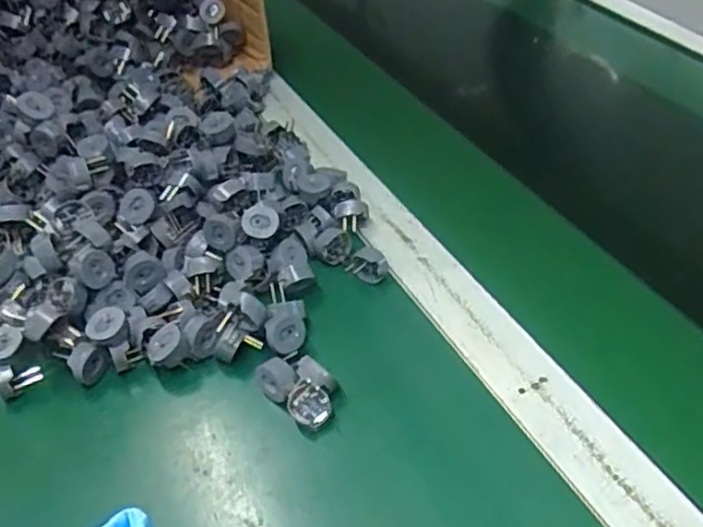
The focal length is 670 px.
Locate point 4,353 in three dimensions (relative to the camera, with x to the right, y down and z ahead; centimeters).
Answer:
(-24.0, 6.2, 47.1)

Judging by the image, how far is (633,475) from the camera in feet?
1.298

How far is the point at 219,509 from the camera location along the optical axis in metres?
0.410

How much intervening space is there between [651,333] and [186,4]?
59.7 cm

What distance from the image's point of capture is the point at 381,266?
52.1 centimetres

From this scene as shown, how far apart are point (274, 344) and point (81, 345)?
0.136 m

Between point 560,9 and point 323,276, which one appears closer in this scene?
point 323,276

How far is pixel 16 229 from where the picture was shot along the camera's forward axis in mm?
555

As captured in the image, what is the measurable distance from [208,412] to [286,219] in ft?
0.579

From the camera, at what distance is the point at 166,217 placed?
21.34 inches

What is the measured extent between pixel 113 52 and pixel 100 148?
19.1cm

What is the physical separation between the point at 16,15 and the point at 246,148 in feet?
0.963

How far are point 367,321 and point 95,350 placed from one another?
193mm

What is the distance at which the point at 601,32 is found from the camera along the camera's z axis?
936mm

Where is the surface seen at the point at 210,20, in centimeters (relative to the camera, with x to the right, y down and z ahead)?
(-15.6, -26.9, 75.2)

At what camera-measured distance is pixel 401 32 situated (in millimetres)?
1445

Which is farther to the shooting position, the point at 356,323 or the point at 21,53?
the point at 21,53

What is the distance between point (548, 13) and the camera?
0.924 meters

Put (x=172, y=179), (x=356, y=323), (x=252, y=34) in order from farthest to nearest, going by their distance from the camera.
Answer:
(x=252, y=34)
(x=172, y=179)
(x=356, y=323)

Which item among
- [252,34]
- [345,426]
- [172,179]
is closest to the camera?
[345,426]

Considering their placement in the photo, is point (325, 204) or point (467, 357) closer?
point (467, 357)

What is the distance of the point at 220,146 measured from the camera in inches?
23.48

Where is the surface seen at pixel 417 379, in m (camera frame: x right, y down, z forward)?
(0.045, 0.079, 0.454)
